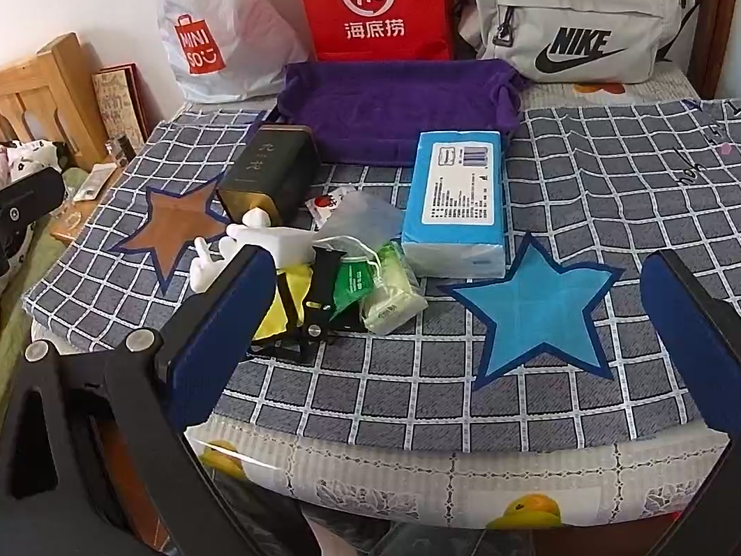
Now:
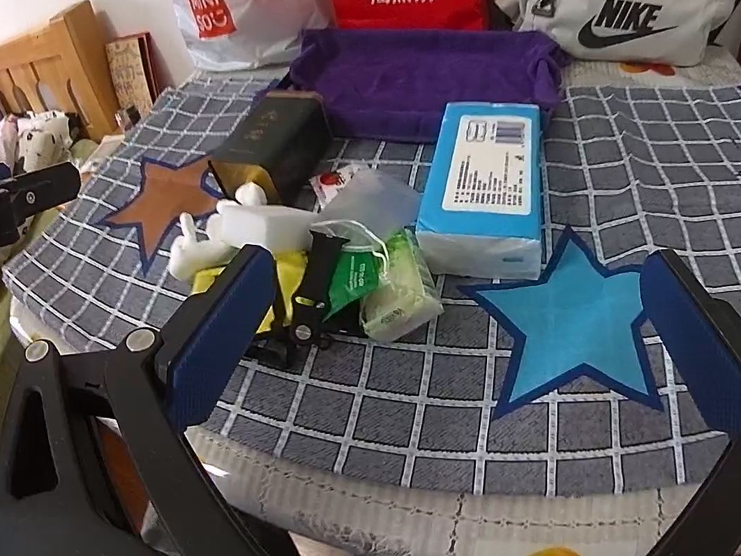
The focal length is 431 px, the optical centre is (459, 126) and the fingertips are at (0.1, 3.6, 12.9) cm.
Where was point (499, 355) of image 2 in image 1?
[475, 340]
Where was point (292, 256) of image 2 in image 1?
[299, 268]
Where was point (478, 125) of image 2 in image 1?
[448, 150]
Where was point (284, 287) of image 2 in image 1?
[294, 294]
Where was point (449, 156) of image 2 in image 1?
[425, 178]
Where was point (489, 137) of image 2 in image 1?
[458, 161]
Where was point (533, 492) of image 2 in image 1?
[510, 448]
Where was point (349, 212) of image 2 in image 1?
[344, 229]
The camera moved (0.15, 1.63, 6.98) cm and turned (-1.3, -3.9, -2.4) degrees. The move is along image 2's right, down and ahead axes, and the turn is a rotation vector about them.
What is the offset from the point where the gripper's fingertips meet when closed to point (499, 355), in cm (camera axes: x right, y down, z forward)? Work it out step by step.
Same point in image 1: (475, 340)
Lens distortion: too large to triangulate
Depth by eye ≈ 26.5 cm
Right of the camera ≈ 2.8 cm
Down from the camera ≈ 15.7 cm
From the fingertips = (right, down, depth) - fingertips = (2.8, 15.7, 26.5) - (0.1, 3.6, 12.9) = (2.7, 12.1, 13.6) cm
Between the fingers? no
